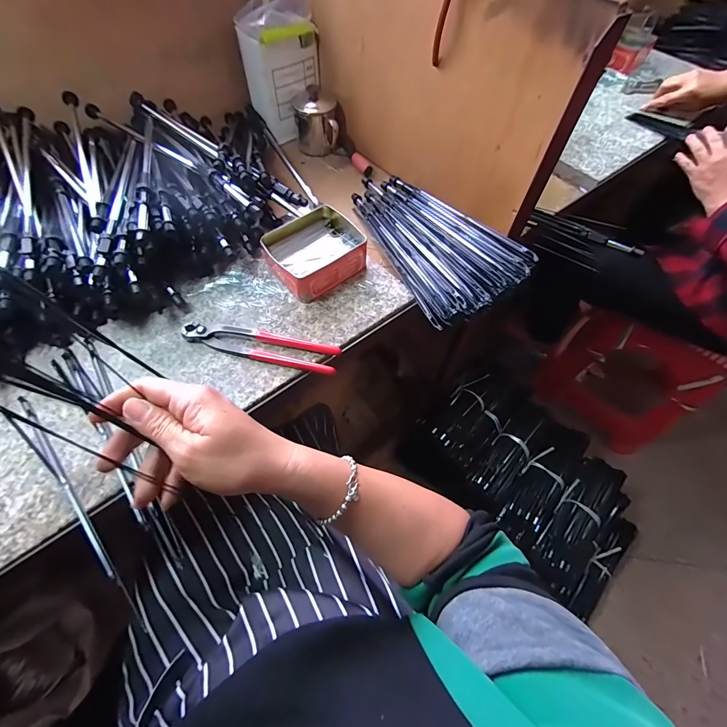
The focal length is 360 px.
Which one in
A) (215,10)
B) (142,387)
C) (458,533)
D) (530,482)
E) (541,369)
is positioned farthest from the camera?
(541,369)

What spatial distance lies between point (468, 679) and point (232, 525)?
0.404m

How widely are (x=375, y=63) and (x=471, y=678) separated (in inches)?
29.84

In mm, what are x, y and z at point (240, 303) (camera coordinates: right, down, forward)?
(-170, -83, 495)

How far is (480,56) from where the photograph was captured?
0.441 metres

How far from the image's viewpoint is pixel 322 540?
1.563ft

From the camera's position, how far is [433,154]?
590mm

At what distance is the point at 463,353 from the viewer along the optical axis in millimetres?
1028

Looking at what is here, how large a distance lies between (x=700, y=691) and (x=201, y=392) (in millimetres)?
1458

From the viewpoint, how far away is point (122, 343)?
0.464 metres

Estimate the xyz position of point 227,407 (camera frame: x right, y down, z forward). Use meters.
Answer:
(-0.095, 0.030, 0.248)

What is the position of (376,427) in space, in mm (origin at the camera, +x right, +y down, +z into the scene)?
(42, 206, 1152)

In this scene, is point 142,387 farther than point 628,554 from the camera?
No

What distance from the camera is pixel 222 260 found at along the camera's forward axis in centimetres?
52.7

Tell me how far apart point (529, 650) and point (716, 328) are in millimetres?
843

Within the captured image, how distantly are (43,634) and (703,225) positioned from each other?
4.750ft

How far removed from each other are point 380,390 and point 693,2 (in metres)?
1.425

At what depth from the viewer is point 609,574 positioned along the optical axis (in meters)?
0.959

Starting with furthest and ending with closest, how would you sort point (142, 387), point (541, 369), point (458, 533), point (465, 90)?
point (541, 369), point (465, 90), point (458, 533), point (142, 387)

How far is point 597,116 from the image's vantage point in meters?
0.763

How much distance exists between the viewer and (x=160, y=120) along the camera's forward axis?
578 millimetres

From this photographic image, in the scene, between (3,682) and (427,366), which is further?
(427,366)

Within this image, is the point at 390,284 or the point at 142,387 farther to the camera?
the point at 390,284
